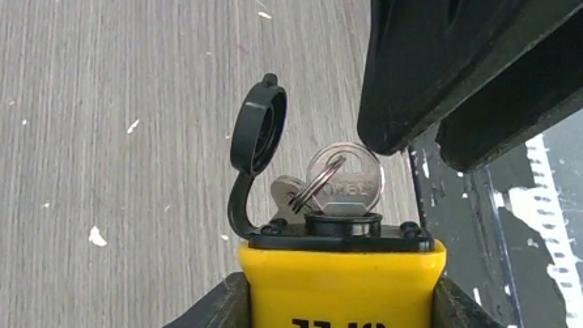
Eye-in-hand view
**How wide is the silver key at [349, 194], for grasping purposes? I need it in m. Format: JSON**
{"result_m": 0.016}

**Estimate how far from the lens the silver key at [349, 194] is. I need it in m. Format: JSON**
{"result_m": 0.138}

